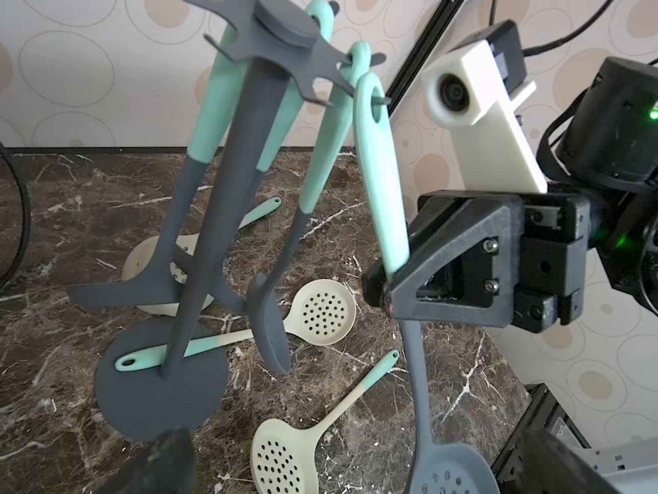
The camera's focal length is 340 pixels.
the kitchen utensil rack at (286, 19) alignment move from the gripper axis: left: 3.1cm / up: 10.6cm
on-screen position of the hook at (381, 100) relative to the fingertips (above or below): above
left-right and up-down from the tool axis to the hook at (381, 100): right: 1.1cm / up: 7.6cm
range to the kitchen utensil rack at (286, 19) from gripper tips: 16.2cm
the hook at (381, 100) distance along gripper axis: 9.3cm
